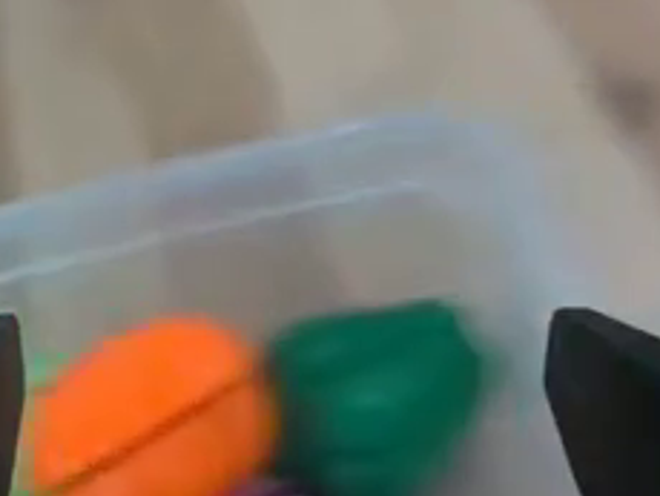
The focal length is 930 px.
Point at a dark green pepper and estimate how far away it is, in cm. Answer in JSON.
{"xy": [377, 368], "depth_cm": 19.2}
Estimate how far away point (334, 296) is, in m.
0.258
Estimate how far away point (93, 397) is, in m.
0.179
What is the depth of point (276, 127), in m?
0.296
